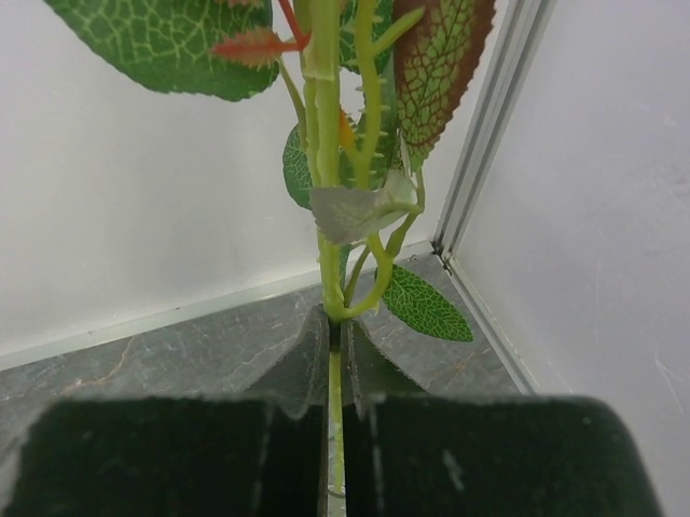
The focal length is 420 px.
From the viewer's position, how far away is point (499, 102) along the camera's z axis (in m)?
0.462

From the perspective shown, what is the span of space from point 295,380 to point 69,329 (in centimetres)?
53.8

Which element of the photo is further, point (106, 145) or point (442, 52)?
point (106, 145)

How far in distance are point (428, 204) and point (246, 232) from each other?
25.6 centimetres

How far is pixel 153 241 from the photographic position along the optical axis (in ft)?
1.505

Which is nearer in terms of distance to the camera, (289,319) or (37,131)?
(37,131)

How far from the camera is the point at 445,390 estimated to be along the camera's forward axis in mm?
500

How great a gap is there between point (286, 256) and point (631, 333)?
1.281 feet

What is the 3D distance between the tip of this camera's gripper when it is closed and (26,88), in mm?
318

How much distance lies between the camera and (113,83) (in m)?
0.326

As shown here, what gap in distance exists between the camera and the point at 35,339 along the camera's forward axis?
0.500m

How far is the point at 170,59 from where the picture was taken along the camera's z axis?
0.262 ft

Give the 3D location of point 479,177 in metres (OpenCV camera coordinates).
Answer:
(0.176, -0.107, 0.542)

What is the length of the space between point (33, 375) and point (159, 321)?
0.476 ft

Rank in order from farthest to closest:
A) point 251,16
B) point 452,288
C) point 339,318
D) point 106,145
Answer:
point 452,288, point 106,145, point 339,318, point 251,16

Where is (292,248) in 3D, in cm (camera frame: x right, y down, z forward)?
(-6.5, -1.5, 54.9)

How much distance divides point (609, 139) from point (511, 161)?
128 mm

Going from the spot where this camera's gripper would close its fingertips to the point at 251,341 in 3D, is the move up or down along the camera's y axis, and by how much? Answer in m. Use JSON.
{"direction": "down", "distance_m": 0.082}

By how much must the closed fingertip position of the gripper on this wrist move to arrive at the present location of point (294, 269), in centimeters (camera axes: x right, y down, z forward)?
(-6.5, -0.7, 43.6)

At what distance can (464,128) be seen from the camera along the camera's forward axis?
1.645ft

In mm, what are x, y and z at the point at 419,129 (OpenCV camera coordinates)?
(18, -31, 100)

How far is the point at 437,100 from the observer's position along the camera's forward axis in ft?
0.311

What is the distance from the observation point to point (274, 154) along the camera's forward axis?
430 mm

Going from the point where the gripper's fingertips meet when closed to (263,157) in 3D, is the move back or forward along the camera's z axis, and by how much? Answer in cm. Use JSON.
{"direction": "forward", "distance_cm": 28.0}

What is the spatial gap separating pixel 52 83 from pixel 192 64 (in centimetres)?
31.2

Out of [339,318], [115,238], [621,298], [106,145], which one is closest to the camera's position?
[339,318]

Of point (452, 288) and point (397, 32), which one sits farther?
point (452, 288)
